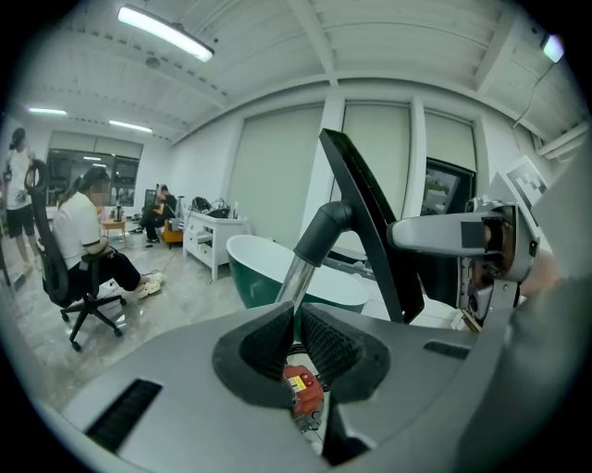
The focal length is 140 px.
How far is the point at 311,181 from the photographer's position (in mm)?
1474

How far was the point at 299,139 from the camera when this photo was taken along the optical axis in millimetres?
1663

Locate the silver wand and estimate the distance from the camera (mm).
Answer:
(298,273), 154 mm

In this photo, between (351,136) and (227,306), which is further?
(351,136)

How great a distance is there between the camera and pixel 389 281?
0.116 metres

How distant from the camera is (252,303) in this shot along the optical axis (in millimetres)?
975

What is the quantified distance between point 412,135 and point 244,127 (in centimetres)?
257.5

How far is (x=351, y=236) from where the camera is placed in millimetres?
1471

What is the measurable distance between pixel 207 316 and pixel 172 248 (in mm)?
1919

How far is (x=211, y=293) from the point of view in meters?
1.314

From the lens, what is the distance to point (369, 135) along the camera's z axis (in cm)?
129.4

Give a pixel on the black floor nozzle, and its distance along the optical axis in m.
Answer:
(370, 217), 0.128 m

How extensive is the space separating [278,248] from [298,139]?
144.5 centimetres

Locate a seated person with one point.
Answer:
[81,231]

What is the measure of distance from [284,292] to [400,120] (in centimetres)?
205.3

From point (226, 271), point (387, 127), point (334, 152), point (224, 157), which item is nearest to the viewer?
point (334, 152)

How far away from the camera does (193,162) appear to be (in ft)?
8.497

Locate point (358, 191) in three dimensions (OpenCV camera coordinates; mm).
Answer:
(63, -45, 136)

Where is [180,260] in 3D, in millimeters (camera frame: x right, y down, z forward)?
(-1821, 399, 1777)

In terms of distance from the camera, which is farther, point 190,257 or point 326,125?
point 190,257
